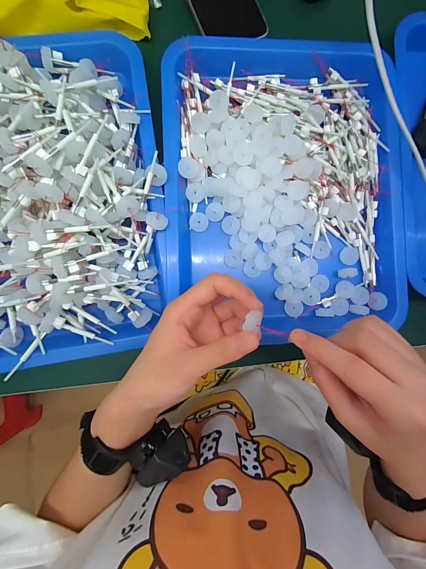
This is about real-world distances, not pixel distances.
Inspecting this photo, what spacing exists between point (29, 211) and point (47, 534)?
291mm

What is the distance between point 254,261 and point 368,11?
261 mm

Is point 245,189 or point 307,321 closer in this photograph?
point 245,189

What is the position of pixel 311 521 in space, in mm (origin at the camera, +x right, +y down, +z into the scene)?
(85, 197, 232)

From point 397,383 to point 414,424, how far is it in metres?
0.022

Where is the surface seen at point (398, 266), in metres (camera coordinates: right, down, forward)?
(0.208, -0.022, 0.278)

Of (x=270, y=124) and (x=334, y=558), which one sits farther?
(x=270, y=124)

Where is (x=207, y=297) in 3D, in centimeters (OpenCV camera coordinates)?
(-0.2, 0.8, 20.9)

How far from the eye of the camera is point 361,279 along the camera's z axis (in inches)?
11.95

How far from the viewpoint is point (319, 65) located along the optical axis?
0.909 feet

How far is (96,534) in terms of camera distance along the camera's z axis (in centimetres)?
25.7

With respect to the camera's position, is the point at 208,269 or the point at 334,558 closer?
the point at 334,558

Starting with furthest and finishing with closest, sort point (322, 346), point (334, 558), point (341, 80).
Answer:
1. point (341, 80)
2. point (334, 558)
3. point (322, 346)

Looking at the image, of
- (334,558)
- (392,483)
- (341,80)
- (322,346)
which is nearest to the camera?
(322,346)

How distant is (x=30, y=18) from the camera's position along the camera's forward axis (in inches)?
10.57

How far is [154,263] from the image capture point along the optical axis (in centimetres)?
29.6

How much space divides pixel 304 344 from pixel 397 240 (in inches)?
7.59

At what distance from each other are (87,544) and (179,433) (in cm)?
10.7

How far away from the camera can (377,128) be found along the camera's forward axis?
0.900ft

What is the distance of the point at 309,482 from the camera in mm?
273

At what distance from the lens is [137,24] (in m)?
0.280

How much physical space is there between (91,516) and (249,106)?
0.448 metres

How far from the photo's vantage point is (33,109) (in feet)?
0.833
